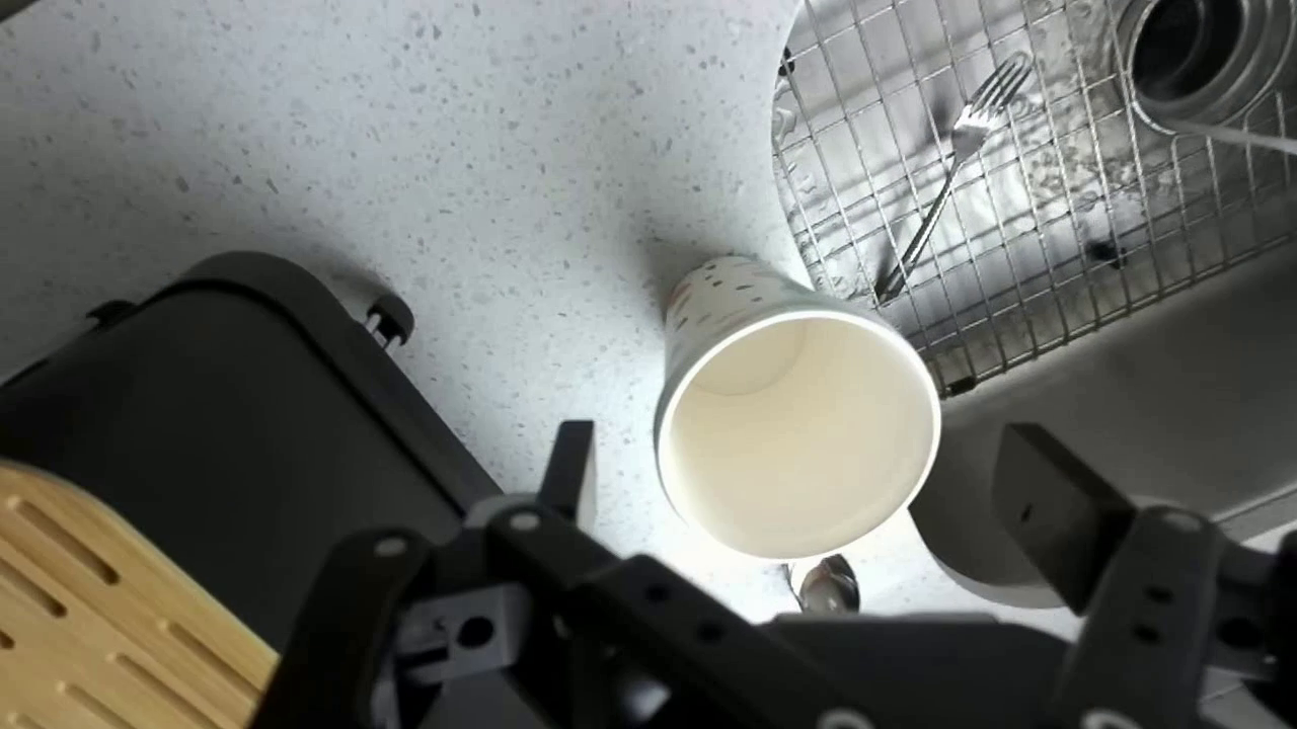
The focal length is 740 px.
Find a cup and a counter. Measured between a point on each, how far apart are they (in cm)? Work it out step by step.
Cup: at (795, 415), depth ≈ 31.4 cm
Counter: at (507, 153), depth ≈ 29.6 cm
Gap in the image plane ≈ 15.9 cm
Depth gap = 31.4 - 29.6 = 1.8 cm
Total distance = √(gap in the image plane² + depth gap²) = √(15.9² + 1.8²) = 16.0 cm
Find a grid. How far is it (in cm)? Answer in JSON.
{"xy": [1023, 233], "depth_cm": 58.3}
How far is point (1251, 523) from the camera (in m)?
0.437
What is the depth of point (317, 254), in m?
0.307
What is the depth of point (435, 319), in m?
0.324
